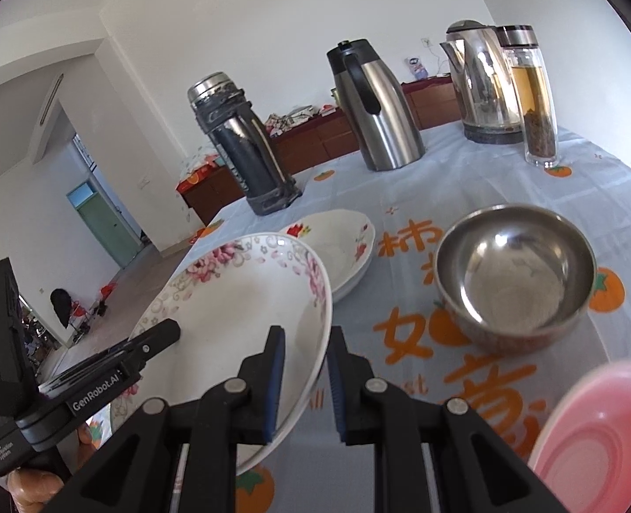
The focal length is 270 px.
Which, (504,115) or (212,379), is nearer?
(212,379)

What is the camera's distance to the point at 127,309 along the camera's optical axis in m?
2.944

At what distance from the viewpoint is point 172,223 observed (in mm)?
3346

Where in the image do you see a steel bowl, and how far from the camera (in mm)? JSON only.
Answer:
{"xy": [515, 273], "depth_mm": 165}

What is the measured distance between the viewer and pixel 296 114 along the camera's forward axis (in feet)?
6.973

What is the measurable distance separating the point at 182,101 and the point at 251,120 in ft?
8.743

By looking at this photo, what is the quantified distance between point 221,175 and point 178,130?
95.1cm

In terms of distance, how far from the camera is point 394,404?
64mm

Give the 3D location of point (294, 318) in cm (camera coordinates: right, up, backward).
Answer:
(-1.1, -3.5, -14.8)

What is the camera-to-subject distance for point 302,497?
0.430 feet

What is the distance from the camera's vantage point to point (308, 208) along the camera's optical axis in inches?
19.65

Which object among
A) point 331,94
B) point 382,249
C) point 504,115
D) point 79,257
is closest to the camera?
point 382,249

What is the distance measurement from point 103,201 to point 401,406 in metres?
6.680

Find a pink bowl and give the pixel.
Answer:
(600, 449)

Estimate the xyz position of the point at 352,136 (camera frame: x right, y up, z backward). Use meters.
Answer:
(0.300, 0.958, -1.983)

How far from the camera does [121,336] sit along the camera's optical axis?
2.391m

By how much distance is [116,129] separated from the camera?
249.5 centimetres

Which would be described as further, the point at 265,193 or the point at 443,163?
the point at 265,193

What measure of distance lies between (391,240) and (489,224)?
0.139 meters
